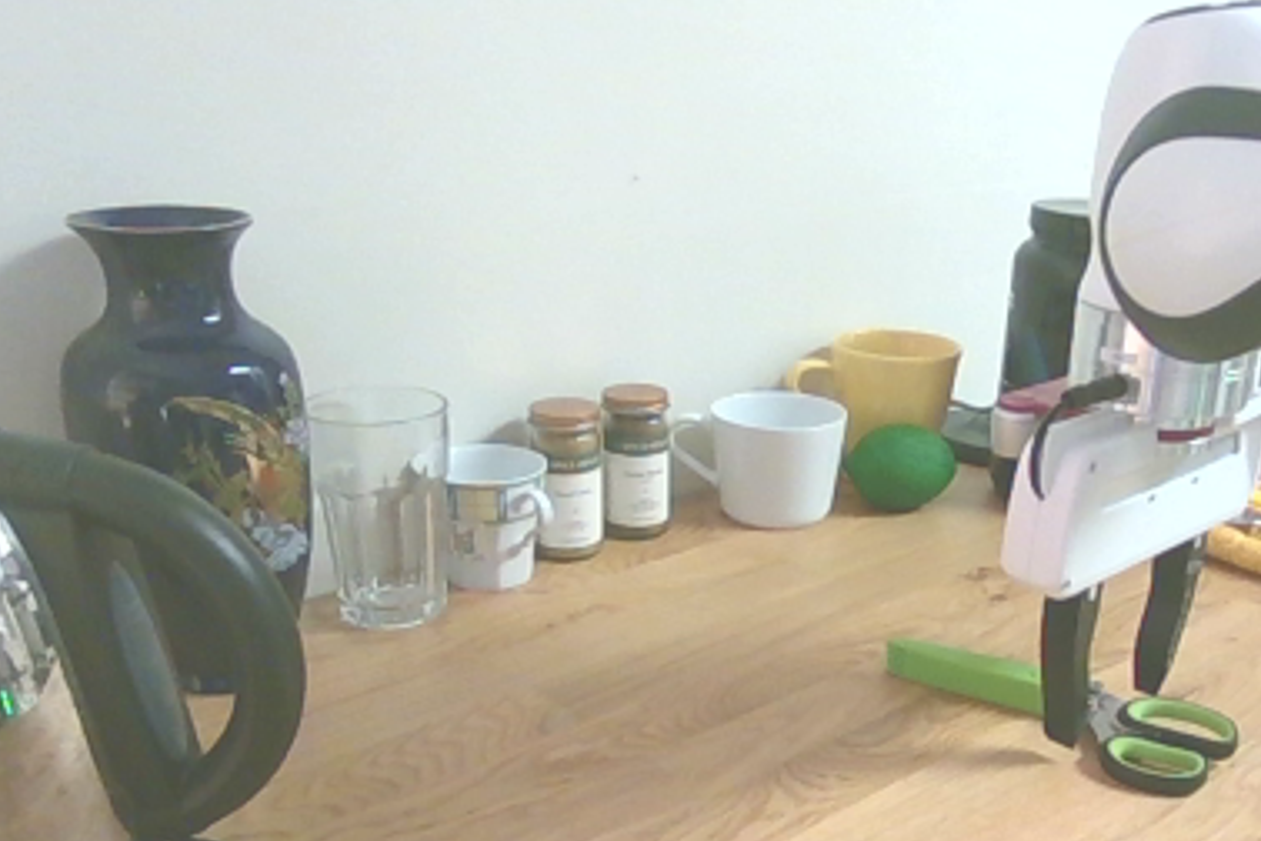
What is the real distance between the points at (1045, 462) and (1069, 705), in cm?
14.9
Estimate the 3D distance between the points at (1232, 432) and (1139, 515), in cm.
9.7
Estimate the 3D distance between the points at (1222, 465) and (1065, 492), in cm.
14.9
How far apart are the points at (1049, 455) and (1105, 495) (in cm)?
4.4
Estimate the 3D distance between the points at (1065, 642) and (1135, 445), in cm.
10.7
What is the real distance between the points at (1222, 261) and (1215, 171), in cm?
3.1
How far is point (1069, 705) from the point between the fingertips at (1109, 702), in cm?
5.3
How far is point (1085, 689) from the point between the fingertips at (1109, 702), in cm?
5.6
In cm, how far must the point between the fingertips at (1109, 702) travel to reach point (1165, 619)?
5.7
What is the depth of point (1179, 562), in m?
0.71
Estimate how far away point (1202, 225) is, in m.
0.46
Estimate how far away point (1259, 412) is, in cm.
68.8
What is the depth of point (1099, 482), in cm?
59.7
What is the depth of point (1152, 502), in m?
0.64
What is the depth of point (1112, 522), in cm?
61.8
